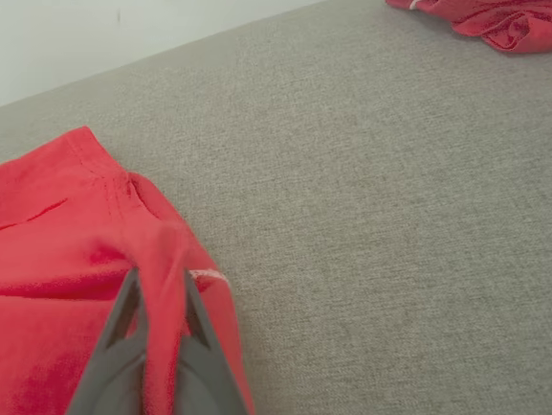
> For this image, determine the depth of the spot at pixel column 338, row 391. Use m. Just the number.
0.178
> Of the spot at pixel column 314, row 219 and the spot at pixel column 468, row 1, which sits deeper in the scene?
spot at pixel column 468, row 1
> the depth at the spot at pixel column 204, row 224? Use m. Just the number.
0.251
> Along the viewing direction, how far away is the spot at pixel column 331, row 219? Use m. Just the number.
0.239
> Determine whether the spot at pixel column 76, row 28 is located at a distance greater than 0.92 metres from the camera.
Nope.
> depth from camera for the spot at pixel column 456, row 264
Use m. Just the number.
0.210
